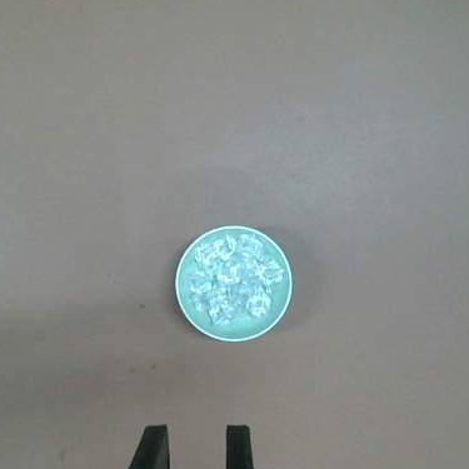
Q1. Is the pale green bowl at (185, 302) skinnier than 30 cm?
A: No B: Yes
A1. B

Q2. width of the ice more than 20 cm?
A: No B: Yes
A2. A

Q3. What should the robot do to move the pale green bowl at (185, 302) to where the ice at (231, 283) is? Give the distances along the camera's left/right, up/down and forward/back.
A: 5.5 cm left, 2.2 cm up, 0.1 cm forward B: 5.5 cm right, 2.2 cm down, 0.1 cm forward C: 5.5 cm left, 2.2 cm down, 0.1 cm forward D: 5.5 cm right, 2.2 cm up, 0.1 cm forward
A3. D

